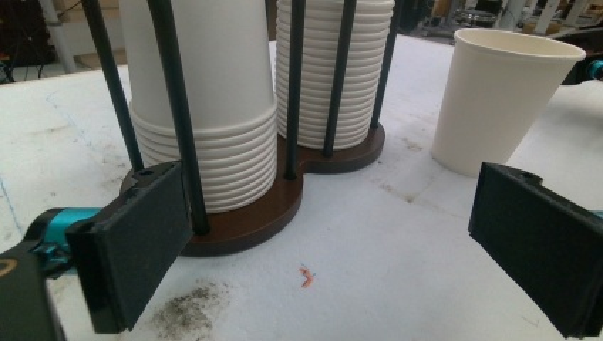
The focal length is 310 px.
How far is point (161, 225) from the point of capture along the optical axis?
0.077 meters

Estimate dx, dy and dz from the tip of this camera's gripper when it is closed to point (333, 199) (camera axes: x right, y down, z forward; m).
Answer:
(0.011, 0.011, 0.085)

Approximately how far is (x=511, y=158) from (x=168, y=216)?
27.9 centimetres

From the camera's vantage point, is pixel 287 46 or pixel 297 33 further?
pixel 287 46

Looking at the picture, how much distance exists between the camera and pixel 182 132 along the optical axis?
0.121 metres

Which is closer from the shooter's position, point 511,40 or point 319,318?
point 319,318

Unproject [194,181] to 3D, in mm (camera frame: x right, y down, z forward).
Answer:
(-45, 5, 129)

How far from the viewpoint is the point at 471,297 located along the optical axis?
0.147 m

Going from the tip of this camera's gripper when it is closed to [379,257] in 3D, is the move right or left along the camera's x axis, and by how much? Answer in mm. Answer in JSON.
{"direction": "right", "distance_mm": 31}

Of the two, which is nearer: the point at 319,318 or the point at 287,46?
the point at 319,318

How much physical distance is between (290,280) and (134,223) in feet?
0.315

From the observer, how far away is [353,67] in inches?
7.65

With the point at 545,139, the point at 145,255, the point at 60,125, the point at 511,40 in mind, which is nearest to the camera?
the point at 145,255

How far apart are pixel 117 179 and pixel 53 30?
1676 millimetres

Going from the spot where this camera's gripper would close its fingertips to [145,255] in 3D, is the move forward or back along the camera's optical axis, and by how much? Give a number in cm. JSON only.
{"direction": "back", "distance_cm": 4.4}

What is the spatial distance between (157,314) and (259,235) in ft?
0.187

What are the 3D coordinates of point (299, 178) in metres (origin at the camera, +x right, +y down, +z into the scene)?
(-0.002, 0.005, 0.198)

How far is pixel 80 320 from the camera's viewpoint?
0.407 feet

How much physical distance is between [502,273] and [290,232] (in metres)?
0.113

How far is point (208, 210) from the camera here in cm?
16.2

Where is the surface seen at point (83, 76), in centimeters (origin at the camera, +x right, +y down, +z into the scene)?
(-24.8, -10.7, 34.7)

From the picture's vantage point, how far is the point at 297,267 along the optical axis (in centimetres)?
15.3

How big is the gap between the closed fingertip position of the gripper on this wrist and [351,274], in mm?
61

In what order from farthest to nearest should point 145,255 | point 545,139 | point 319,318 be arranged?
point 545,139, point 319,318, point 145,255

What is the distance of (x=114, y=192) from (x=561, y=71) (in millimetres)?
279

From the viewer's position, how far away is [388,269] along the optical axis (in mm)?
157

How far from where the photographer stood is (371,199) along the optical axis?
201mm
